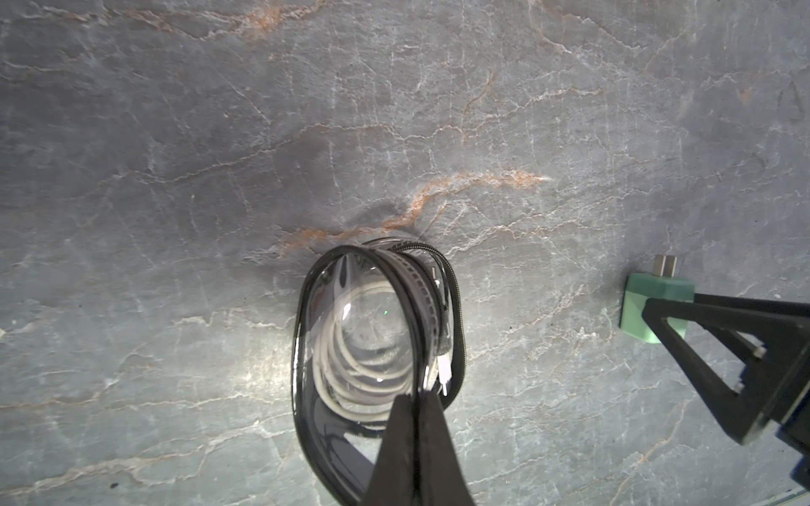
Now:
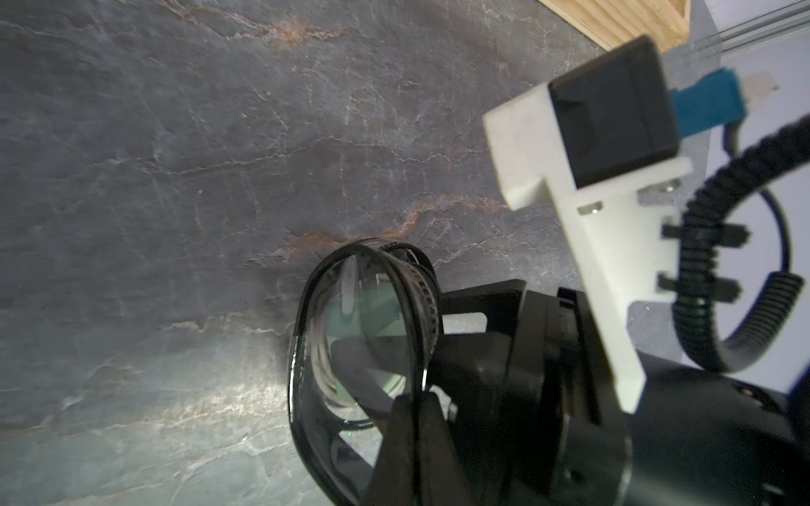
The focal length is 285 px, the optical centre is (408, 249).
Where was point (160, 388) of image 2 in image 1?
[178, 374]
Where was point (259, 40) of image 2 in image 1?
[232, 34]
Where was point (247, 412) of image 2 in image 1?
[256, 399]
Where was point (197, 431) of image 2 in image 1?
[213, 412]
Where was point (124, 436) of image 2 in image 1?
[155, 412]
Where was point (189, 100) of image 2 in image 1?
[173, 109]
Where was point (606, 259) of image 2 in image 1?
moved
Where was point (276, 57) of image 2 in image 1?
[252, 48]
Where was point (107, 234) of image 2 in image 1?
[120, 241]
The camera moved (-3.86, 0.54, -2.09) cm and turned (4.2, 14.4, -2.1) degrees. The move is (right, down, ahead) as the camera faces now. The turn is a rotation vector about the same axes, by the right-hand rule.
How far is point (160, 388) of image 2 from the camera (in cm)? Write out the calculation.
In image 1: (178, 374)
Lens distortion: small
Without the rotation = (178, 374) rotated by (-4.2, -14.4, 2.1) degrees = (2, 431)
Shift in x = 2 - 160 = -158 px
Pixels from centre = 2 - 408 = -406 px
Depth = (focal length * move right - pixels from centre * move ahead) / shift = (285 * (-3.86) - (-406) * (-2.09)) / (-158) = (-1100.1 - 848.54) / (-158) = -1948.64 / (-158) = 12.3 cm
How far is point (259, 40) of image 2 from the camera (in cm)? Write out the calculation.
In image 1: (232, 34)
Lens distortion: small, but non-square pixels can throw off triangulation
Depth ~ 13.6 cm
